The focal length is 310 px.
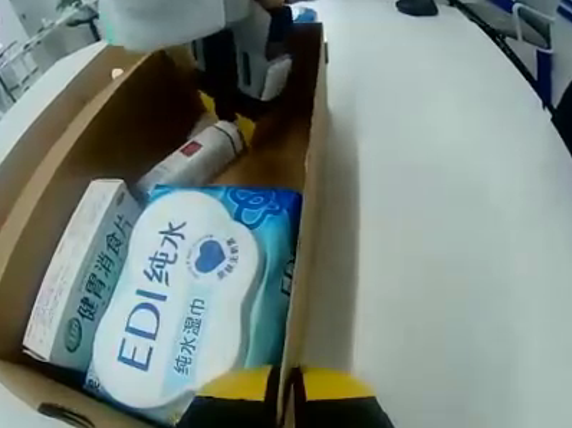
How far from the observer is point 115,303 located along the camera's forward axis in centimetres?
12.4

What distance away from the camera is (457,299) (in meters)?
0.167

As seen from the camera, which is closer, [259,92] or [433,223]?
[259,92]

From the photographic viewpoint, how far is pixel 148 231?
0.145 metres

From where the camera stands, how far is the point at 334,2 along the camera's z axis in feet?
1.710

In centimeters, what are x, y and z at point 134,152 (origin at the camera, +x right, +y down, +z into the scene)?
(-11.9, -5.0, 21.6)

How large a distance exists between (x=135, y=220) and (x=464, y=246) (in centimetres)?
22.6

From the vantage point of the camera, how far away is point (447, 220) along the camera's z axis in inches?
7.90

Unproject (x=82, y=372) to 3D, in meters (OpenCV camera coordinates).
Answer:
(-0.114, 0.086, 0.123)

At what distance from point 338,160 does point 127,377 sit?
0.701 feet

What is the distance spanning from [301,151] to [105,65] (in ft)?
0.791

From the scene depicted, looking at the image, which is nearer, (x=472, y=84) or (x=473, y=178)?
(x=473, y=178)

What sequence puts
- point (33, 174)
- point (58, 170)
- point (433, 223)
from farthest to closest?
point (33, 174), point (433, 223), point (58, 170)

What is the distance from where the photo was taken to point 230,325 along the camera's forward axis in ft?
0.378

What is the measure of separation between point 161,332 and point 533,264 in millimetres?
247

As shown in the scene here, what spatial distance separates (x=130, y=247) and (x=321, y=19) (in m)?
0.497

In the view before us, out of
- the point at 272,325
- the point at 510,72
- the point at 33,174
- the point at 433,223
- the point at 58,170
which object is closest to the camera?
the point at 272,325

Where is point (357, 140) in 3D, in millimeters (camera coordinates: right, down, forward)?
(63, -66, 258)

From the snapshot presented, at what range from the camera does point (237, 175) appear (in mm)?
240

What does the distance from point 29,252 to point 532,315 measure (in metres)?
0.322

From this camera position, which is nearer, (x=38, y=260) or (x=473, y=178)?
(x=38, y=260)

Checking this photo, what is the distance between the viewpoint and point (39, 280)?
0.130 metres

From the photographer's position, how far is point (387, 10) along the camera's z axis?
0.473 m
